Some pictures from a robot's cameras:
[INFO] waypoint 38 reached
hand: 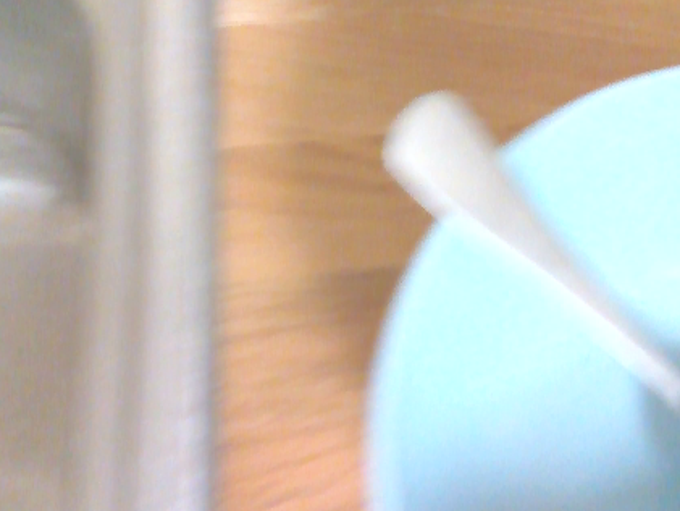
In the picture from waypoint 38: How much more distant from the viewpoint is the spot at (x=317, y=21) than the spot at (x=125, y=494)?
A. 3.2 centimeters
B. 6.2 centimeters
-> B
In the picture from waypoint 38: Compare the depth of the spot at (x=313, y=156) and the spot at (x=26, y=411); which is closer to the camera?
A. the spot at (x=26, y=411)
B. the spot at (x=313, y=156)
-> B
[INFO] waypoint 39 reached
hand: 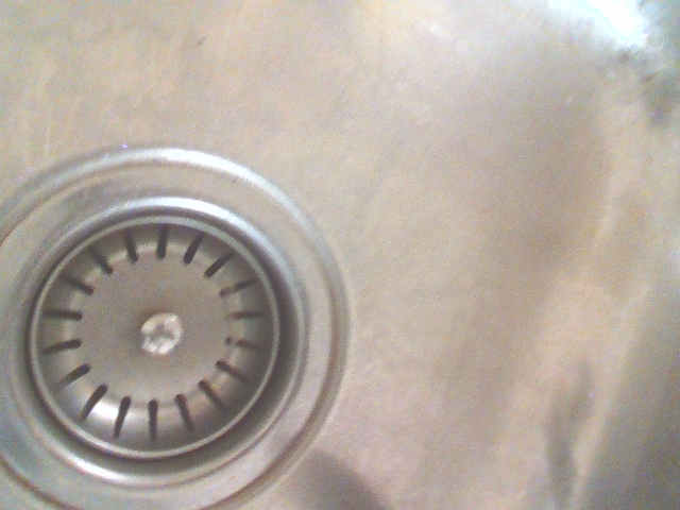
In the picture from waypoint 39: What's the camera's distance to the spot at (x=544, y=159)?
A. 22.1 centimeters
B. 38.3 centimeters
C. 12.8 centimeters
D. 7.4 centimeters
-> A
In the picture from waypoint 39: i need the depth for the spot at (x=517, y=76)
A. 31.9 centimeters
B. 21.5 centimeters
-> B
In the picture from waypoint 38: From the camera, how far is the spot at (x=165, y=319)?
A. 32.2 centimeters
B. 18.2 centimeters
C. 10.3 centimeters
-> A
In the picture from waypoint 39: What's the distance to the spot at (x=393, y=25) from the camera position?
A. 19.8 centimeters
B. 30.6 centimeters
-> A
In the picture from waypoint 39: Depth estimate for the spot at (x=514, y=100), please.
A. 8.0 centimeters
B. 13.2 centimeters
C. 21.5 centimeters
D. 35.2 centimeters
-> C
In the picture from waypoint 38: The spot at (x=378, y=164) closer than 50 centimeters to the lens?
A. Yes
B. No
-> A
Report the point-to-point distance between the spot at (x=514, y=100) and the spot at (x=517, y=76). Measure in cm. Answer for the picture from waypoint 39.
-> 0.8 centimeters.
